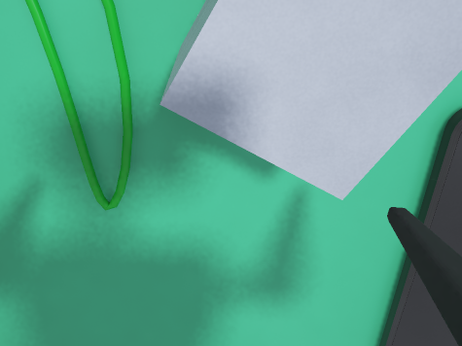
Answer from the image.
Lining the jaws up with the cube requires a translation of 2.9 centimetres to the right and 4.2 centimetres up.
I need to move sideways to line up with the spot at pixel 120,121, and the move is 3.0 centimetres to the left.
For the fingertips to be even with the spot at pixel 42,313, the arm must advance 5.8 centimetres.
In the gripper's forward direction, the gap from the tips to the spot at pixel 120,121 measures 5.7 centimetres.
